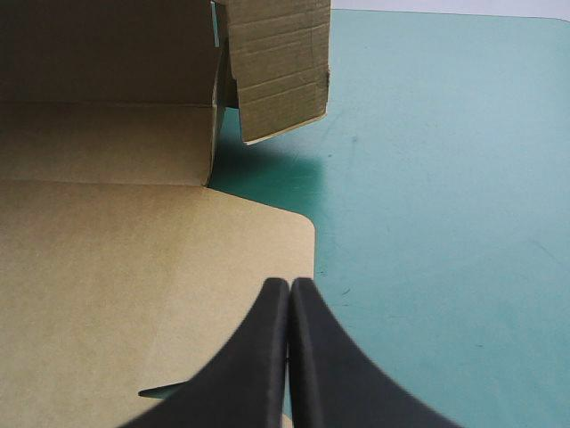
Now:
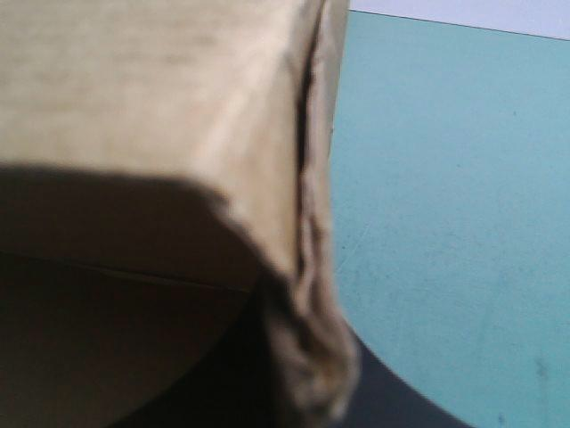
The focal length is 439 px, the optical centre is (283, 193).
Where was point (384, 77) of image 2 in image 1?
hidden
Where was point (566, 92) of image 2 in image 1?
[401, 34]
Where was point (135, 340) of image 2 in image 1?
[139, 137]
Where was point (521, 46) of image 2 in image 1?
[378, 15]
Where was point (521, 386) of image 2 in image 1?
[342, 146]
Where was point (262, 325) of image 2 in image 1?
on the gripper
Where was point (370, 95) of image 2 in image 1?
hidden
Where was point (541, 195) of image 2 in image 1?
[372, 79]
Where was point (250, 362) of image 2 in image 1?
on the gripper
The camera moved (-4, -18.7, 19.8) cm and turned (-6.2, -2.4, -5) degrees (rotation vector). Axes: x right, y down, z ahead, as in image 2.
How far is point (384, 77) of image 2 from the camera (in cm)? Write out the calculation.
Match in image 1: hidden, so can't triangulate
Depth ≈ 40.9 cm
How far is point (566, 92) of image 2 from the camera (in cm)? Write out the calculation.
Match in image 1: (401, 34)
Lens distortion: small
Corrected for the turn = (401, 34) rotated by (6.2, 2.4, 5) degrees = (443, -12)
Parallax in x = 443 − 566 = -123 px
Pixels from centre = 443 − 283 = 160 px
Depth = (focal length × move right − pixels from centre × move ahead) ÷ parallax = (439 × (-4) − 160 × 19.8) ÷ (-123) = (-1756 − 3168) ÷ (-123) = -4924 ÷ (-123) = 40.0 cm
